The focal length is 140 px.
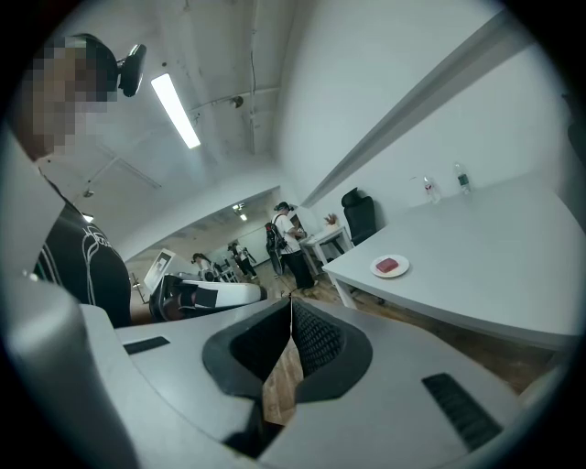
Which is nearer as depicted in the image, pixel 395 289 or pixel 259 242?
pixel 395 289

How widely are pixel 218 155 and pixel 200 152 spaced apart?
0.386 m

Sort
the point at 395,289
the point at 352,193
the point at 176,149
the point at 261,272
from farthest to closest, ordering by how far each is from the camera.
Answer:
the point at 261,272 → the point at 176,149 → the point at 352,193 → the point at 395,289

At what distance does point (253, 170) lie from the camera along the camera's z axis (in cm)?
286.7

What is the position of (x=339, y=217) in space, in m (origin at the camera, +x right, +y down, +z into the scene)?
(0.718, -0.236, 2.100)

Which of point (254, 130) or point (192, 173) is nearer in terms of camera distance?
point (254, 130)

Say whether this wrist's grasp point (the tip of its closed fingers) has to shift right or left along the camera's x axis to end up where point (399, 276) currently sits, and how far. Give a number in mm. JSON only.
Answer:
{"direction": "right", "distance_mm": 329}

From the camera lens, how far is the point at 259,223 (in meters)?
5.376

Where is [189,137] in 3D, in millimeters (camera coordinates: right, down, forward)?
(-1412, -1284, 1391)

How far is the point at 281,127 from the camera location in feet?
6.764

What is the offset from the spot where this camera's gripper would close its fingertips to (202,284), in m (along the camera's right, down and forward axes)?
(-0.100, 0.009, 0.035)

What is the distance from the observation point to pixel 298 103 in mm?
1403

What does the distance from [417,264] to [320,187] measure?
1920mm

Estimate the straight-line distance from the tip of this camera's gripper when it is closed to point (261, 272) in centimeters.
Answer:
516.4

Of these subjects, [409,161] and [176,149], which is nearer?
[409,161]

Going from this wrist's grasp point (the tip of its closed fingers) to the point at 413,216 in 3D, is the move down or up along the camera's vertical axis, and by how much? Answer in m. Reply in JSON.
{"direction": "up", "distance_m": 0.161}

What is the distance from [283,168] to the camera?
2802 millimetres

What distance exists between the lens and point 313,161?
1.785 m

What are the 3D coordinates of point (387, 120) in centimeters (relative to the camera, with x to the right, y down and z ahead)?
(71.9, -85.6, 75.8)

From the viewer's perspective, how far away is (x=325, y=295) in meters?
1.799

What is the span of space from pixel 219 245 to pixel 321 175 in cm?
474.6

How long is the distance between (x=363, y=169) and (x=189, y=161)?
3199 mm

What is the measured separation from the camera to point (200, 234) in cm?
487.2

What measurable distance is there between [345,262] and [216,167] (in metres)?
3.241

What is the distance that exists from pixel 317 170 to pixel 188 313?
198.6 centimetres

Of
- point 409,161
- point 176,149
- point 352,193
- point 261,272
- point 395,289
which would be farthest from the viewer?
point 261,272

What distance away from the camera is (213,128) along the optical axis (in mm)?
1855
